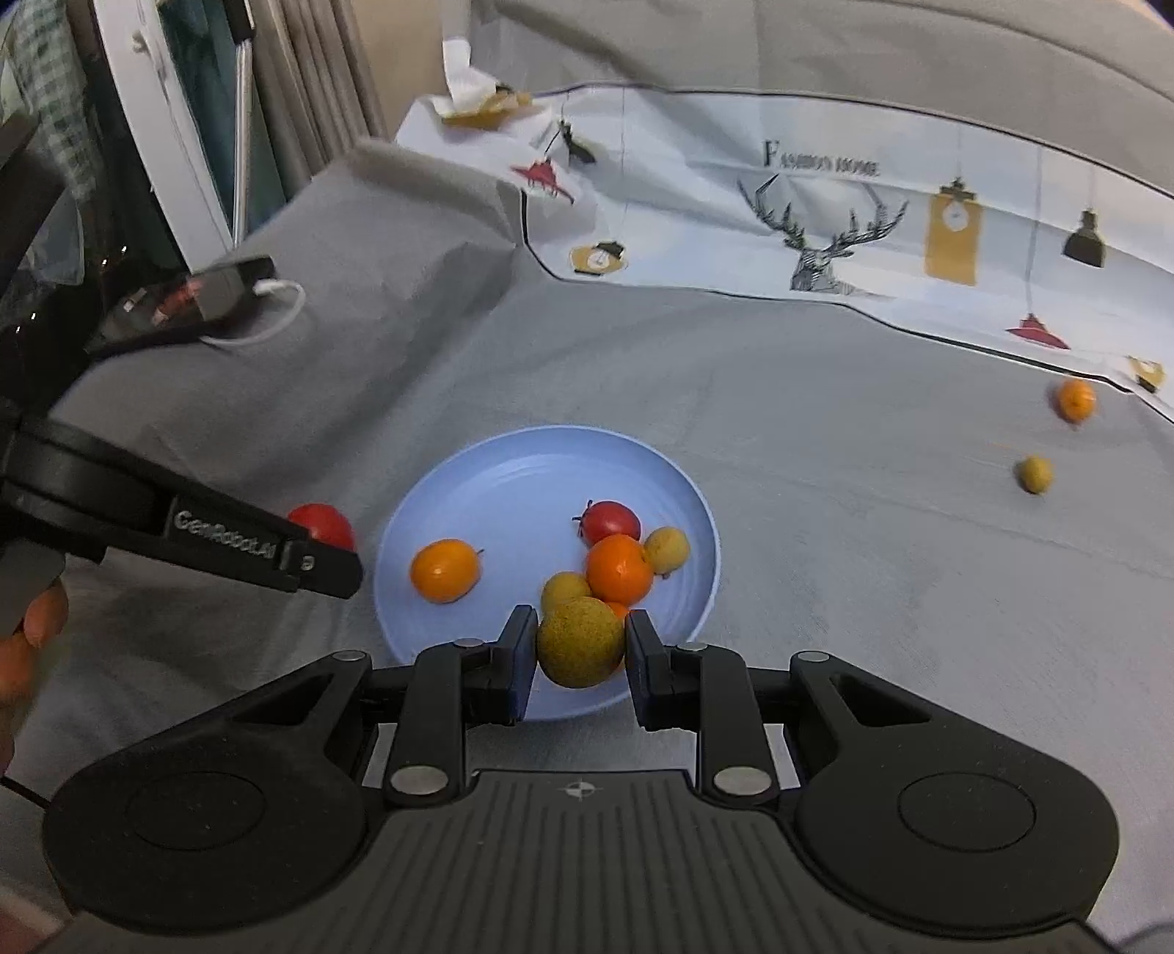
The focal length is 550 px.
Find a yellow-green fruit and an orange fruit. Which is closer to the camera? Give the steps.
Yellow-green fruit: pixel (580, 637), depth ~ 11.8 cm
Orange fruit: pixel (617, 564), depth ~ 27.2 cm
Compare the depths: 11.8 < 27.2
Closer: yellow-green fruit
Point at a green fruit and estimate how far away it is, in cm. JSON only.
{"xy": [666, 548], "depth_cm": 28.8}
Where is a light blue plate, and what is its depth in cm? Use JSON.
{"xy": [511, 494], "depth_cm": 34.3}
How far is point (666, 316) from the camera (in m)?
0.462
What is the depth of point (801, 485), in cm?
33.2
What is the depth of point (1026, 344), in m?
0.381
